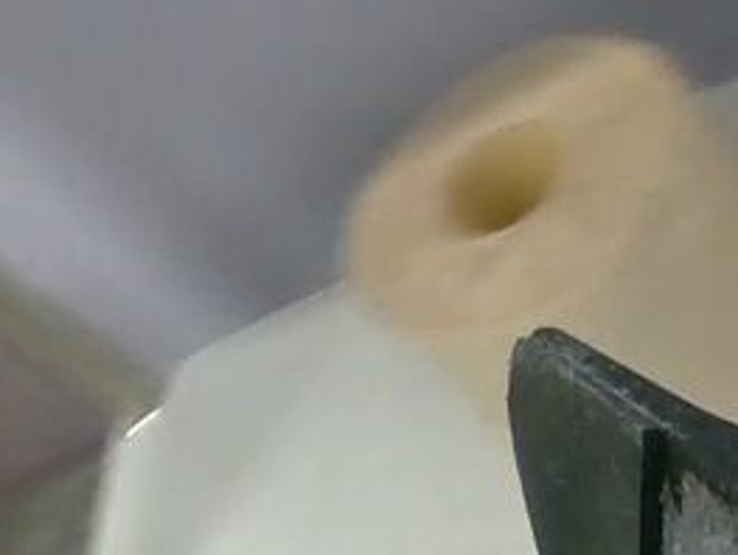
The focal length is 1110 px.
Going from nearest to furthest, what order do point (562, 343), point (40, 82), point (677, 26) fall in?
point (562, 343) < point (677, 26) < point (40, 82)

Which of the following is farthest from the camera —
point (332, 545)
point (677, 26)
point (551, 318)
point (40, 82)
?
point (40, 82)

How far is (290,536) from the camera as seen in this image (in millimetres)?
452

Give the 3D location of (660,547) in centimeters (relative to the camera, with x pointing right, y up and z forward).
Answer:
(2.5, -2.3, 10.1)

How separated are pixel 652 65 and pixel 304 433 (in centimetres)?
23.5

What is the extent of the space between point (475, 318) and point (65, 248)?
14.42 inches

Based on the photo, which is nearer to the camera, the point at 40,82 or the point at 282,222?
the point at 40,82

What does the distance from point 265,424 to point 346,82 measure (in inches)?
6.53

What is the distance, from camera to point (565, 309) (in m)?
0.297

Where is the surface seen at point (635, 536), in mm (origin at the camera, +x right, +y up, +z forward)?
(24, -24, 107)

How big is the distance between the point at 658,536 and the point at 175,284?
545 millimetres

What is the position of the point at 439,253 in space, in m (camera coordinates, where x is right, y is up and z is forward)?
(0.019, 0.007, 0.321)

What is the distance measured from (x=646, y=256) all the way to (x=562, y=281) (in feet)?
0.074

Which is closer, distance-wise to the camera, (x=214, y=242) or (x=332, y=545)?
(x=332, y=545)

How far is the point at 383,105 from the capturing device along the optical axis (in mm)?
533

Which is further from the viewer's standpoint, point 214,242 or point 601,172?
point 214,242

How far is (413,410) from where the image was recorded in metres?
0.449

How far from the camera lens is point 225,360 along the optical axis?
54.6 centimetres

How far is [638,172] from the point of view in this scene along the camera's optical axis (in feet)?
0.966

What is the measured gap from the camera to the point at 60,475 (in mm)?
708

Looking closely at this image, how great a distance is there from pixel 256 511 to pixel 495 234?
0.212m

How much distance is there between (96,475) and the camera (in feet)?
2.236

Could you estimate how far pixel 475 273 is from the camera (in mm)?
309
